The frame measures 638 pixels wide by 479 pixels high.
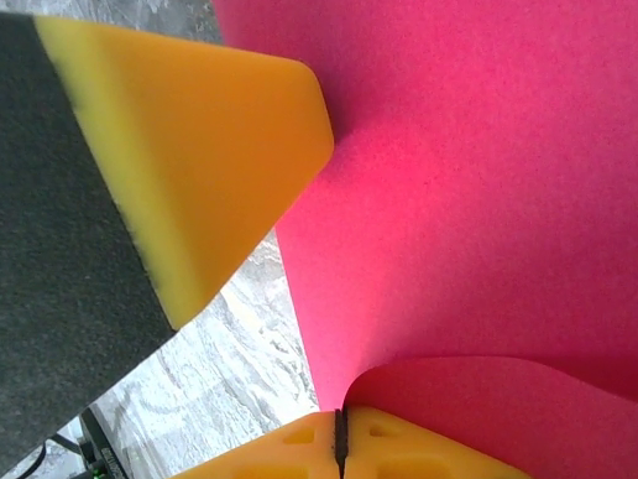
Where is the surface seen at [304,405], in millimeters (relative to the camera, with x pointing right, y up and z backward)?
(-3, -40, -115)

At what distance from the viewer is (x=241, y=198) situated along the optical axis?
6.2cm

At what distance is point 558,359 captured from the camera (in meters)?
0.058

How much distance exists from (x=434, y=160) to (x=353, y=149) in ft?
0.054

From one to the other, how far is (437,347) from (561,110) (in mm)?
39

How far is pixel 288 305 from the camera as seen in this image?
0.361ft

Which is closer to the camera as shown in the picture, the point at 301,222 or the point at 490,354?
the point at 490,354

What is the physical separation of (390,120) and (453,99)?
0.011 m

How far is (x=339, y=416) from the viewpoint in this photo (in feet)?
0.277

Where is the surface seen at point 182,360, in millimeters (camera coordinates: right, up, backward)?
(-52, -47, -186)

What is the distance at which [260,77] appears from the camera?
65 mm

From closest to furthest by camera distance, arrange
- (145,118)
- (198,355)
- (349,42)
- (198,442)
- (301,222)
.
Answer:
(145,118) → (349,42) → (301,222) → (198,355) → (198,442)

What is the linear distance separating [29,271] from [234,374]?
0.343ft

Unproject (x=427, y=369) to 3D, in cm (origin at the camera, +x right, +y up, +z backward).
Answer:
(1.7, -2.0, -7.5)

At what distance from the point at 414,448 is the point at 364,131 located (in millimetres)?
49

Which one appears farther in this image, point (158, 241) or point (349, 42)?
point (349, 42)

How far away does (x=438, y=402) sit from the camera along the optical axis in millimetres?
75

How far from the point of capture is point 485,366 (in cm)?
6.7

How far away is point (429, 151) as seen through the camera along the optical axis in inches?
2.61

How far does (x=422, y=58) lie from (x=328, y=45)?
0.063ft

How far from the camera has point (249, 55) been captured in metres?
0.063

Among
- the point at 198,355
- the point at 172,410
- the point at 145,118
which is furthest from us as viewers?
the point at 172,410

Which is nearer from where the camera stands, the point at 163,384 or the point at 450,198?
the point at 450,198
